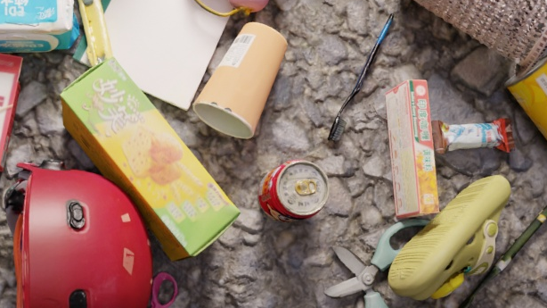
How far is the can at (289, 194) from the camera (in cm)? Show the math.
Edges: (259, 190), (328, 190)
True size across the line of sight ≈ 7.8 cm
Apparent size = 328 - 259 = 69 px
Focal length ≈ 820 px
Distance from the camera = focal length * true size / apparent size = 820 * 7.8 / 69 = 92.7 cm
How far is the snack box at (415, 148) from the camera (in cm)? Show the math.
Edges: (406, 80), (417, 216)
True size across the line of sight ≈ 16.3 cm
Apparent size = sqrt((417 - 406)^2 + (216 - 80)^2) = 136 px
Distance from the camera = focal length * true size / apparent size = 820 * 16.3 / 136 = 98.3 cm
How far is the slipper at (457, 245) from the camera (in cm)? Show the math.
Edges: (392, 291), (508, 181)
True size across the line of sight ≈ 18.3 cm
Apparent size = sqrt((508 - 392)^2 + (291 - 181)^2) = 160 px
Distance from the camera = focal length * true size / apparent size = 820 * 18.3 / 160 = 93.8 cm
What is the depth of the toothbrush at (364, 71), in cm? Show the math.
Edges: (389, 15), (330, 143)
True size across the line of sight ≈ 17.5 cm
Apparent size = sqrt((389 - 330)^2 + (143 - 15)^2) = 141 px
Distance from the camera = focal length * true size / apparent size = 820 * 17.5 / 141 = 101.8 cm
